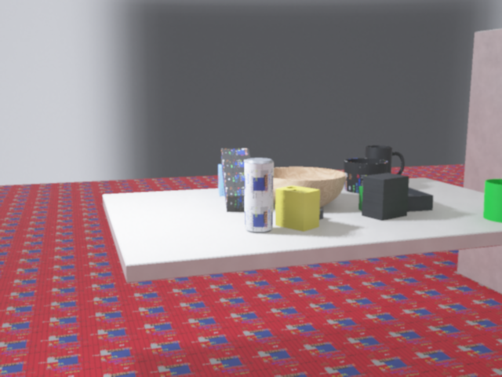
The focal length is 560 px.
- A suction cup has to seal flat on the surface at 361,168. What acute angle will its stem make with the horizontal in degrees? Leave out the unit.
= 2
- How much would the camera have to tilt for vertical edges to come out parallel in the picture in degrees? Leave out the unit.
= 10
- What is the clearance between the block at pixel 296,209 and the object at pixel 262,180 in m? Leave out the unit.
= 0.02
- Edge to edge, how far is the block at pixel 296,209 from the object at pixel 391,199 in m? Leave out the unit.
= 0.14
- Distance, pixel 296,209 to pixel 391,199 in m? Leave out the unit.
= 0.22
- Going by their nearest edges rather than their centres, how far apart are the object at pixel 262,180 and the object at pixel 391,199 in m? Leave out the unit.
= 0.22
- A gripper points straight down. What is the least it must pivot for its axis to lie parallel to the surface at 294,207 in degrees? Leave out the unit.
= 0
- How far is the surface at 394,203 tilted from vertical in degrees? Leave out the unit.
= 0
